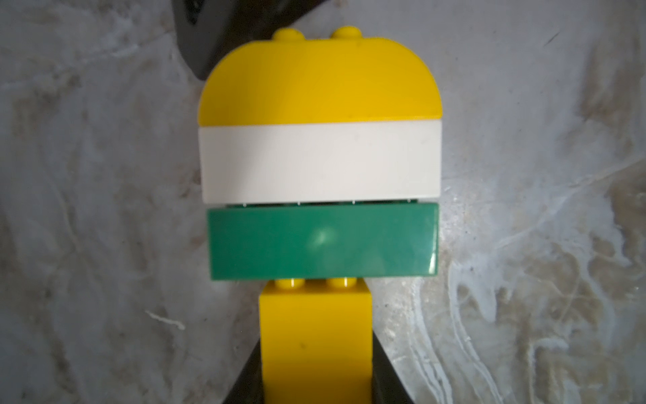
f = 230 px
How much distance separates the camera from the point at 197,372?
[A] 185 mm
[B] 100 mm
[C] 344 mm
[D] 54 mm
[B] 100 mm
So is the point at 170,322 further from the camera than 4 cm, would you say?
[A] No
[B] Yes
[B] Yes
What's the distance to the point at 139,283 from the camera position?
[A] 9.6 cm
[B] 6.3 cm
[A] 9.6 cm
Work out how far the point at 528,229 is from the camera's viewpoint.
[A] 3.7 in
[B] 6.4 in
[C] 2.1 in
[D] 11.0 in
[A] 3.7 in
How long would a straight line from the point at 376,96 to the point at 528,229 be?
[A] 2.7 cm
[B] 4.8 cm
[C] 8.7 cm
[C] 8.7 cm
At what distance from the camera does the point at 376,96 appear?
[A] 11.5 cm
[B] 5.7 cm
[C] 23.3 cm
[B] 5.7 cm
